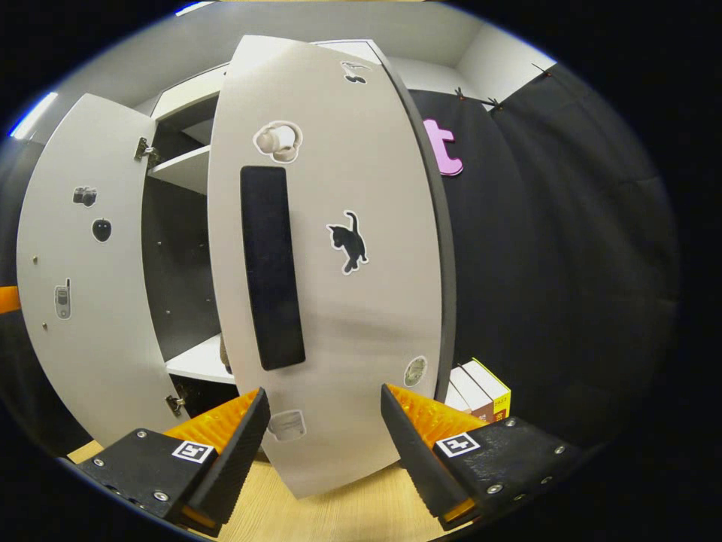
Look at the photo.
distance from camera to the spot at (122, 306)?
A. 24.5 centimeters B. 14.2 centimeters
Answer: A
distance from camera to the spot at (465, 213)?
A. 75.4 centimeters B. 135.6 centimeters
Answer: A
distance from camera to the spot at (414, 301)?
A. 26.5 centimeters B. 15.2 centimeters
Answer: A
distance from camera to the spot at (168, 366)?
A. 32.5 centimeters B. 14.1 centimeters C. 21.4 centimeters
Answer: A
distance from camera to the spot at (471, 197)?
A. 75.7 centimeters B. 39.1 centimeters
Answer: A
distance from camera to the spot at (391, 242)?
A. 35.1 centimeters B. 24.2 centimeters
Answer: B
